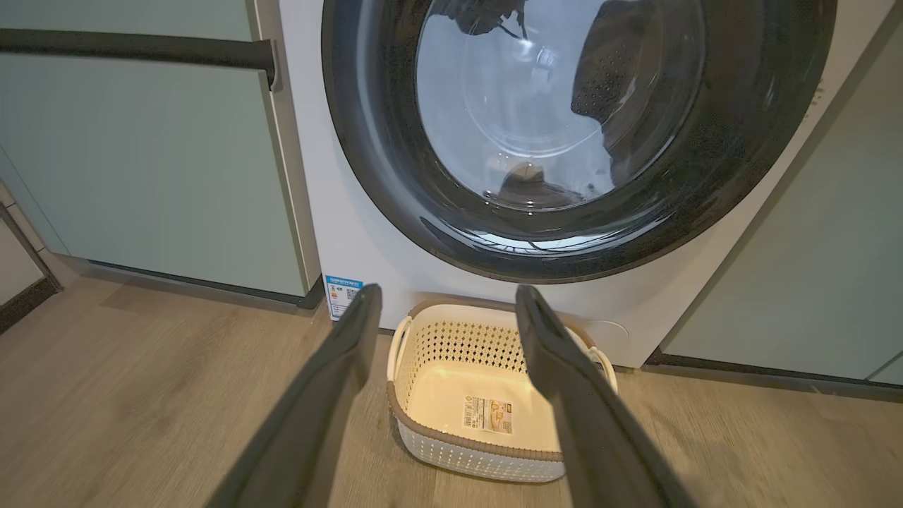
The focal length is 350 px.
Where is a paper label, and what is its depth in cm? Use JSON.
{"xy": [487, 411], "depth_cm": 55.3}
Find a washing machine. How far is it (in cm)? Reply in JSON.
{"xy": [553, 142], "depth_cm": 40.3}
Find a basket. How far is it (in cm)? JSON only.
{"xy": [456, 371], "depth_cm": 60.6}
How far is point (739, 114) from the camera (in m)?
0.318
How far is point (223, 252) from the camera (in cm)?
57.1
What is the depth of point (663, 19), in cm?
30.4
